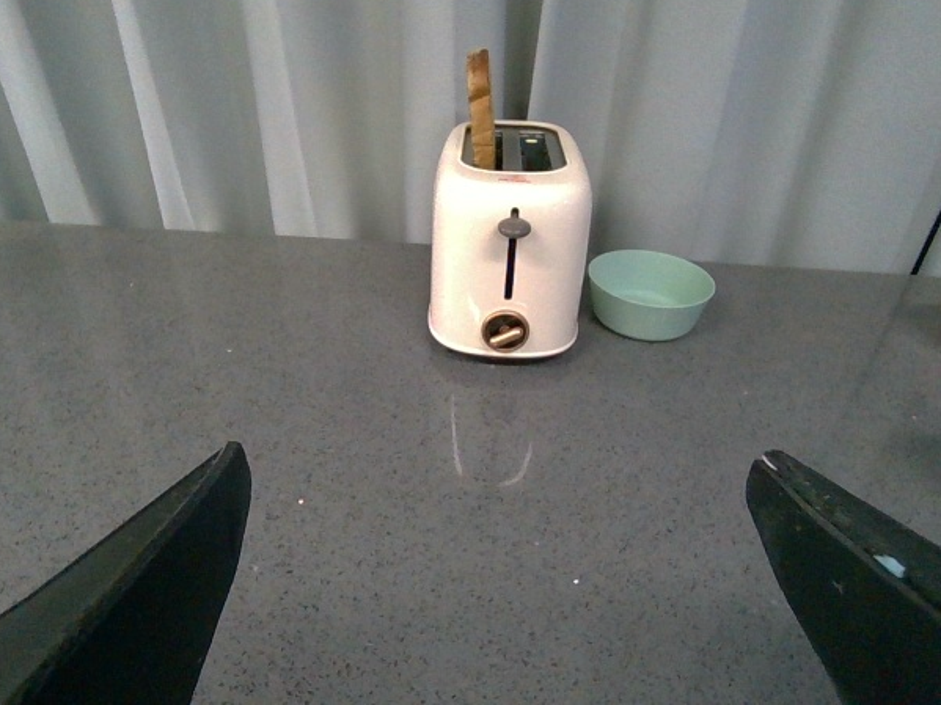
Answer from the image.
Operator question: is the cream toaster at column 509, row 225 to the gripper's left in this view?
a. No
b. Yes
a
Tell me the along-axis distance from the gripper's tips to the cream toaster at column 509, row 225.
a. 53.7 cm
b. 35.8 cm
b
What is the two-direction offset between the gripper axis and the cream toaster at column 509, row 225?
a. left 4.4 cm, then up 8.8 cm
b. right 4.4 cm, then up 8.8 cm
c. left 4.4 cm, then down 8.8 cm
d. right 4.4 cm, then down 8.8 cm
d
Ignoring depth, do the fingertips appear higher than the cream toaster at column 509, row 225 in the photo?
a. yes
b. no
b
